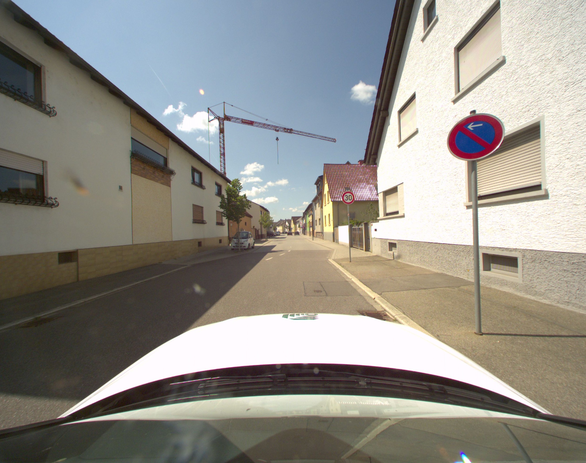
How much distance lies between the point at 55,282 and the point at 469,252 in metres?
11.6

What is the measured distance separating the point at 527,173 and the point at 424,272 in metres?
3.50

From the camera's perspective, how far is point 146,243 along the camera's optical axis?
10.5 meters

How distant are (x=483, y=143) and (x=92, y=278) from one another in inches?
433

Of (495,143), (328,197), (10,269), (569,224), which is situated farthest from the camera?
(328,197)

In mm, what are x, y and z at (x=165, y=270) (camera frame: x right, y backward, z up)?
(-5796, -9681, -1736)

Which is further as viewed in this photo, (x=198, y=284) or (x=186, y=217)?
(x=186, y=217)

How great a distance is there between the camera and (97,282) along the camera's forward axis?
716 cm

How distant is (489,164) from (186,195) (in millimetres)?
15371

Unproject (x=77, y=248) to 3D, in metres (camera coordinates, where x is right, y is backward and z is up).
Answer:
(-7.16, -7.14, -0.58)

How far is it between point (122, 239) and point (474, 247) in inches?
479

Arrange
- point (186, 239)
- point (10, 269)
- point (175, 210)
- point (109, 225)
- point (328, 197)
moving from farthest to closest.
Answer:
point (328, 197) → point (186, 239) → point (175, 210) → point (109, 225) → point (10, 269)

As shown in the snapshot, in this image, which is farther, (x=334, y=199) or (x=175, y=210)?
(x=334, y=199)

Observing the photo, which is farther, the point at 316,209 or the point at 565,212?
the point at 316,209

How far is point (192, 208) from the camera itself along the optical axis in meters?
15.8

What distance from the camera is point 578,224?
3.43 metres

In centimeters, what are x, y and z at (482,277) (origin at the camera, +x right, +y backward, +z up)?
(438, -519, -111)

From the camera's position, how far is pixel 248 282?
6613mm

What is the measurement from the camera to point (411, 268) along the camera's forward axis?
24.8ft

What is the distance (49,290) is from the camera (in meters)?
6.13

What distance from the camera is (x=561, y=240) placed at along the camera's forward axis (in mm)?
3659

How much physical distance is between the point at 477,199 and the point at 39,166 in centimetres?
1188

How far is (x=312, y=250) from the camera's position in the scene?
16.0 m
